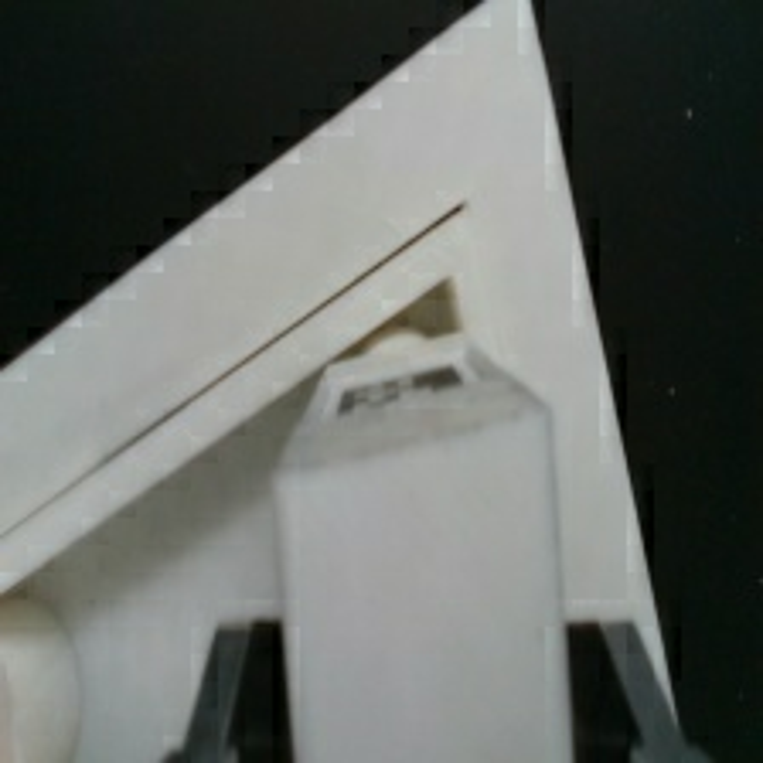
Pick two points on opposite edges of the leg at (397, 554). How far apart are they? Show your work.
Physical size ≈ 3.0 cm
Edge pixels: (284, 560), (553, 546)
Size in pixels = √((553 - 284)² + (560 - 546)²) = 269 px
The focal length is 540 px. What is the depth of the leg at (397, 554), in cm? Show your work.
Distance = focal length · physical size / size in pixels = 540 · 3.0 / 269 = 6.0 cm
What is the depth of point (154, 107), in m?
0.147
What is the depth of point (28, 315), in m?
0.154
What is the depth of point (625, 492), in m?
0.121
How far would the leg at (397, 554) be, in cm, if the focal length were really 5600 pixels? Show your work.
Distance = focal length · physical size / size in pixels = 5600 · 3.0 / 269 = 62.5 cm
